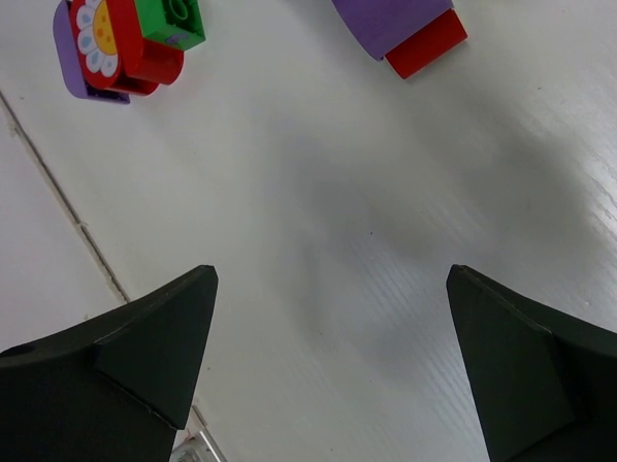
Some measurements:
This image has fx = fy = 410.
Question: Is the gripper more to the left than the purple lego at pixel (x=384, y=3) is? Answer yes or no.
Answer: yes

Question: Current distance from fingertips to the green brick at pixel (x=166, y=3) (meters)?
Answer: around 0.191 m

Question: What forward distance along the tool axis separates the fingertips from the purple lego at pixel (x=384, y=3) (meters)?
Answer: around 0.055 m

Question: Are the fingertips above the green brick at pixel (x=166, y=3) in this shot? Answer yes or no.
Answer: no

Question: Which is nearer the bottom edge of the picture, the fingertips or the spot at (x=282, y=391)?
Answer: the spot at (x=282, y=391)

